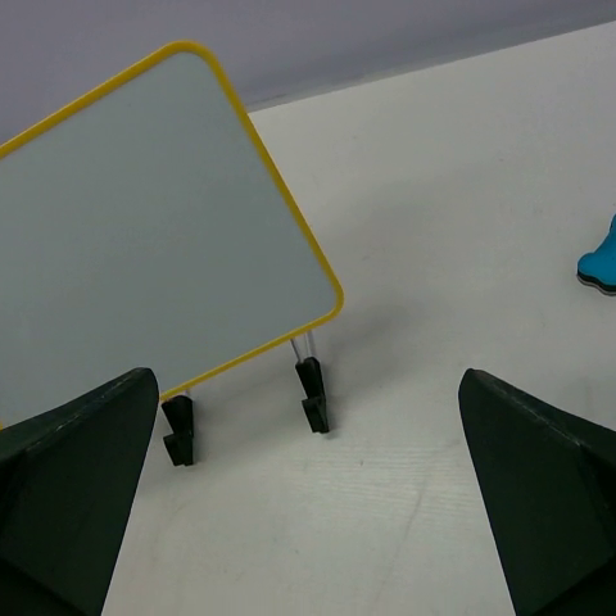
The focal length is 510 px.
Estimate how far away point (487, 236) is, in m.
0.48
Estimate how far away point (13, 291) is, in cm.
34.5
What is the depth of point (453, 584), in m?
0.37
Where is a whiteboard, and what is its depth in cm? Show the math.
Pixel: (91, 244)
Endpoints: (22, 135), (165, 396)
Apparent size = √((165 − 22)² + (396 − 135)²) = 298 px
True size ≈ 20.5 cm
Distance from the camera = focal length × true size / apparent size = 510 × 20.5 / 298 = 35.1 cm
